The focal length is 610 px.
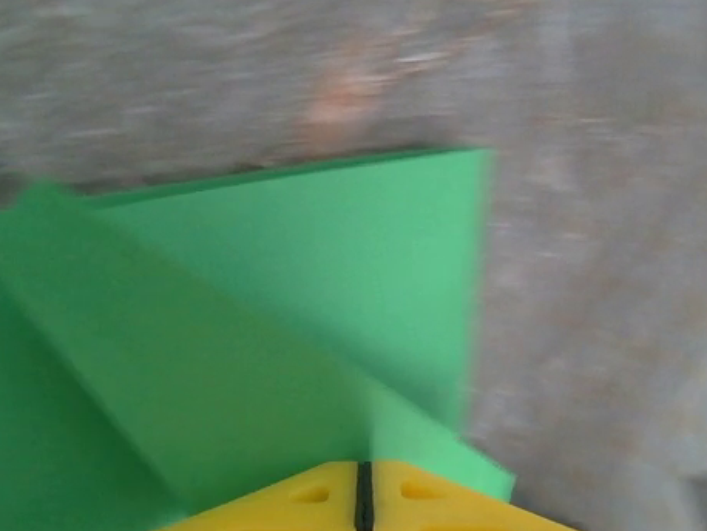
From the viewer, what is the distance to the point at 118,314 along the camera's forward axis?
73 mm

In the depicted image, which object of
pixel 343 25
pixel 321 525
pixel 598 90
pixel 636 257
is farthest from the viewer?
pixel 636 257

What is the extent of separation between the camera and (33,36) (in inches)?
2.61

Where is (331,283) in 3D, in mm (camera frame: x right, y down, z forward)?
(-4, 3, 99)

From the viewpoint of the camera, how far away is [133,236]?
0.238 ft

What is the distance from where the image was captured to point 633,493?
227 mm

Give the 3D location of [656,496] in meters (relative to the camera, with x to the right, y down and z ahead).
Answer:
(0.124, 0.094, 0.246)

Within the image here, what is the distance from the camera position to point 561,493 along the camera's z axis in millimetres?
183

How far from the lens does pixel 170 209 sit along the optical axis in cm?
7.9

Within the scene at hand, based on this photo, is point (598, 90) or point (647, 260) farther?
point (647, 260)

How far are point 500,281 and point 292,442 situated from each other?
0.222 feet

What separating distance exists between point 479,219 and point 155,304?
7.3 cm

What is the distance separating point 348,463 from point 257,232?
3.6 centimetres

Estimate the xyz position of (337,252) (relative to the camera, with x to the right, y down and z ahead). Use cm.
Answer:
(-0.3, -0.2, 9.9)

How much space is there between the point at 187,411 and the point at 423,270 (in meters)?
0.052

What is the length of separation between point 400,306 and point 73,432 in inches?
2.25

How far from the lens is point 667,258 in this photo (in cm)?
19.7

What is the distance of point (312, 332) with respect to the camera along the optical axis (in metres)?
0.098

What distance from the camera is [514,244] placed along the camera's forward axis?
13.7 centimetres

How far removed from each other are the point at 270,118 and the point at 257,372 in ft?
0.120

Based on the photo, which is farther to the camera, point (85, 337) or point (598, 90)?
point (598, 90)

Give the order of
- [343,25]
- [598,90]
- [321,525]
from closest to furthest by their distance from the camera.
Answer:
1. [321,525]
2. [343,25]
3. [598,90]

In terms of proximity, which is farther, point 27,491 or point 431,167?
point 431,167
